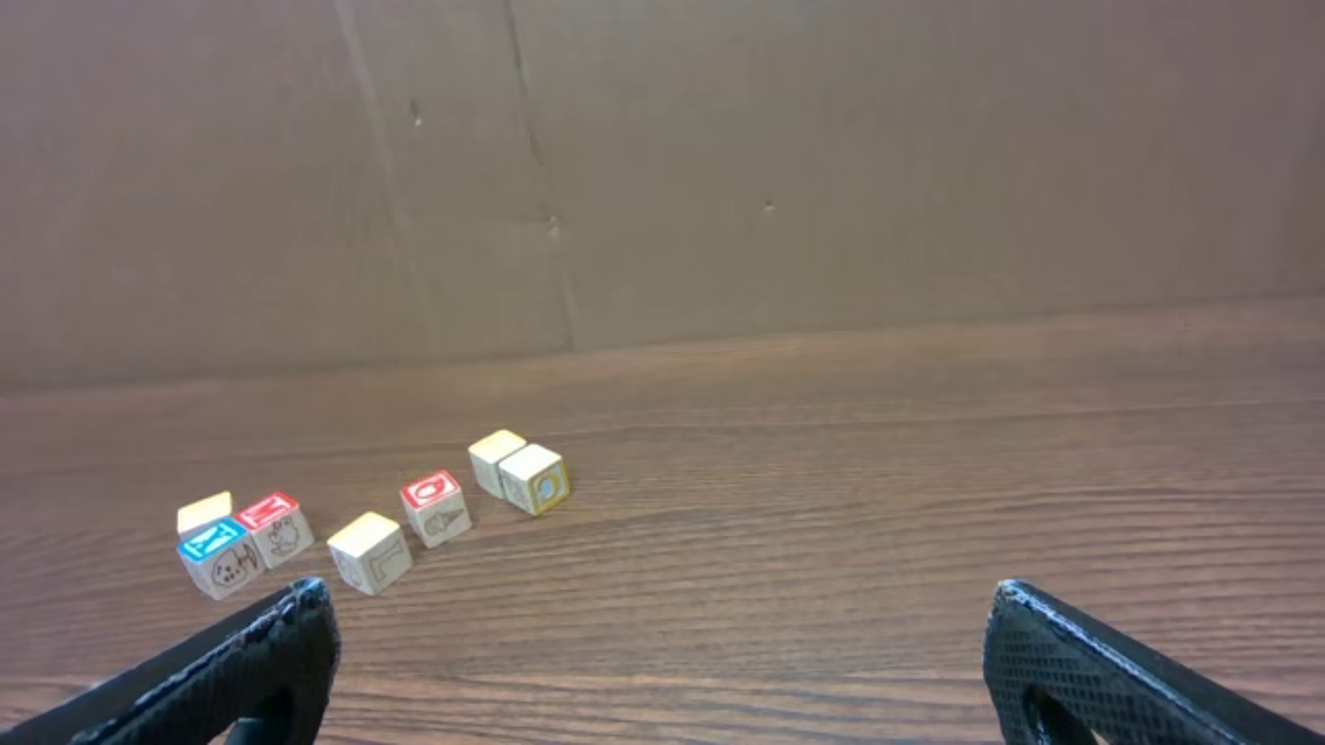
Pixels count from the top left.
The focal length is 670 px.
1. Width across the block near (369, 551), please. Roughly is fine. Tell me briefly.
Looks like 4 centimeters.
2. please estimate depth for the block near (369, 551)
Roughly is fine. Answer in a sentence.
I'd estimate 37 centimeters.
